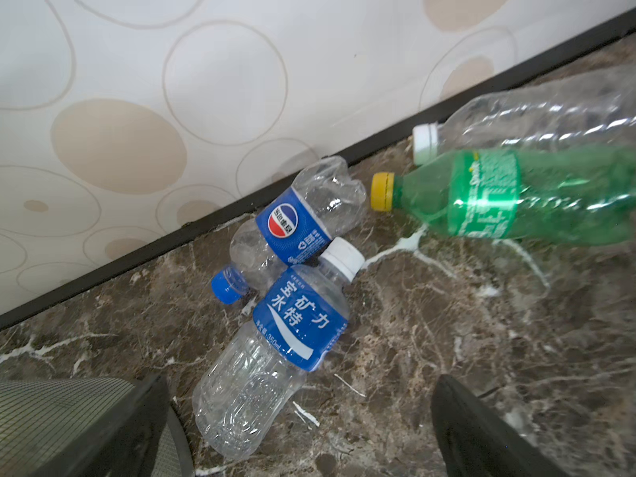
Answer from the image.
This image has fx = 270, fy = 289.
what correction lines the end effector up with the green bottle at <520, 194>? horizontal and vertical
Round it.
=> Shift 14 cm to the right and 4 cm up.
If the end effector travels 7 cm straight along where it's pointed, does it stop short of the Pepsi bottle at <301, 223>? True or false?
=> True
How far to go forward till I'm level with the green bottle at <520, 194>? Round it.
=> The green bottle at <520, 194>: 10 cm.
